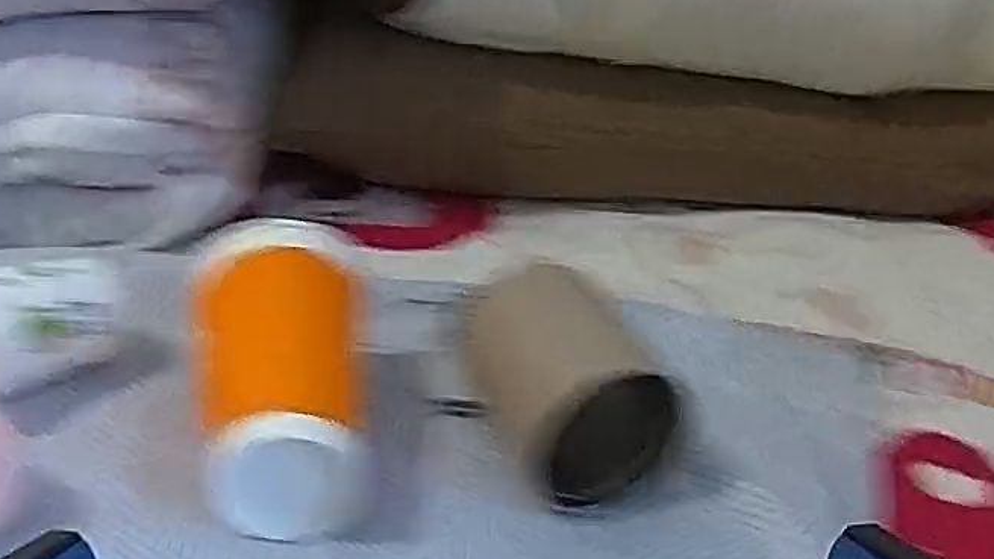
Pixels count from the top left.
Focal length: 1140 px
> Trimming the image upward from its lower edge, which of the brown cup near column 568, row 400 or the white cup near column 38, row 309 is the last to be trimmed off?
the white cup
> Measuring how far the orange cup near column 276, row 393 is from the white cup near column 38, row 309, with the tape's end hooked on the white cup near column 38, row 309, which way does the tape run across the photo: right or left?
right
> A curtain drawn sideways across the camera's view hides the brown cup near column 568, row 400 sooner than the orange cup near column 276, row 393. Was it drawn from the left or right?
right
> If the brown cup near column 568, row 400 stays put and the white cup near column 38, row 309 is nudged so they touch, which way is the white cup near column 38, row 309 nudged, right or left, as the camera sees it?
right
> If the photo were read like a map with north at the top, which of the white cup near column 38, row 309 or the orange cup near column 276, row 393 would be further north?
the white cup
